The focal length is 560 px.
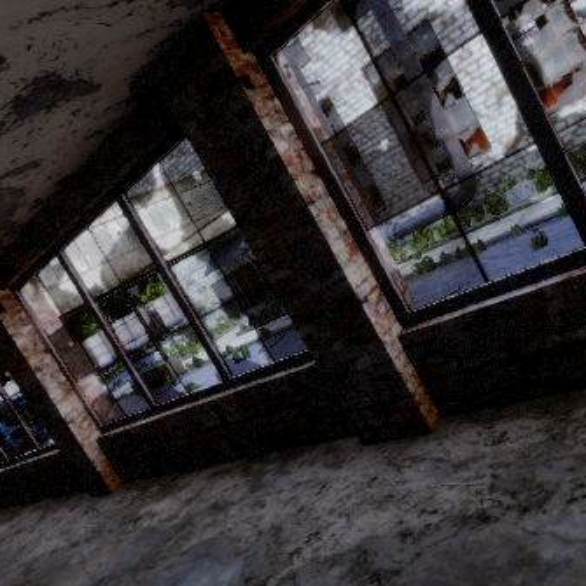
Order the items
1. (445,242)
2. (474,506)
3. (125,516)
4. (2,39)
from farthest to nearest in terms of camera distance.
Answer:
1. (445,242)
2. (125,516)
3. (474,506)
4. (2,39)

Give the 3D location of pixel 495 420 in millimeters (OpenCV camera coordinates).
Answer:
(1292, 854, 3780)

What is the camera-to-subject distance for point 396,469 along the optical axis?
3.78 meters

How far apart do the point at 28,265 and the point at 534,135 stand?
16.9 ft

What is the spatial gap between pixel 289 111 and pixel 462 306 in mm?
1781

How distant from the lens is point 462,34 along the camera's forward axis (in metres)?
21.4

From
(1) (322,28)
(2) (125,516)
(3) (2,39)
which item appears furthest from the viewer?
(1) (322,28)

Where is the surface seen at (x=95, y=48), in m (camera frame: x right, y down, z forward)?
(-1.16, -1.40, 3.28)

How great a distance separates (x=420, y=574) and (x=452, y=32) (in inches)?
867

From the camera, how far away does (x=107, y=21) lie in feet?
10.2

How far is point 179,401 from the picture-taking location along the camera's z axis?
582cm

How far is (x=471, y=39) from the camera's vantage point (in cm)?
2134

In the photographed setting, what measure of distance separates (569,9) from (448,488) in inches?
1539

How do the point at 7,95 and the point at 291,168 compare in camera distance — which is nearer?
the point at 7,95

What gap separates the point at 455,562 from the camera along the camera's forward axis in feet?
8.69

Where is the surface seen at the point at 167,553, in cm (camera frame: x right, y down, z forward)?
(-103, 212, 424)

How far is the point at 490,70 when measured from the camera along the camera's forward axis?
2142 cm

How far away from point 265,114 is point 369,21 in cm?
2099

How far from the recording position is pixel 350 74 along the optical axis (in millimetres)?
23704

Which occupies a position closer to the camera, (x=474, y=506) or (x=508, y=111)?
(x=474, y=506)

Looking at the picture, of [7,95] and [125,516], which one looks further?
[125,516]

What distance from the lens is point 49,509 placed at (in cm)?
755

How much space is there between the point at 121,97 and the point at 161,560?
3.57m
